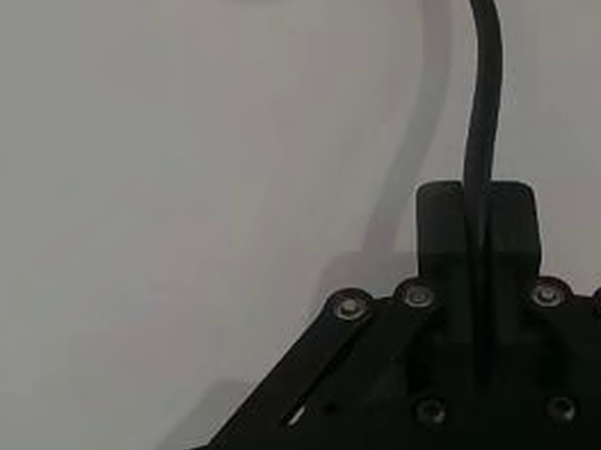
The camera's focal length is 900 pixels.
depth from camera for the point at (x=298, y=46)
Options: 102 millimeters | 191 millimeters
191 millimeters
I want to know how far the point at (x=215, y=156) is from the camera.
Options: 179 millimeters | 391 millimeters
179 millimeters
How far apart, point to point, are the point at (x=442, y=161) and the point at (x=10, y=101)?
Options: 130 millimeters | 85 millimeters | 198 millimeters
85 millimeters
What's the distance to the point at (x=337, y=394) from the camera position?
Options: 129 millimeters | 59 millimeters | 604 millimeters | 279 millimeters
129 millimeters
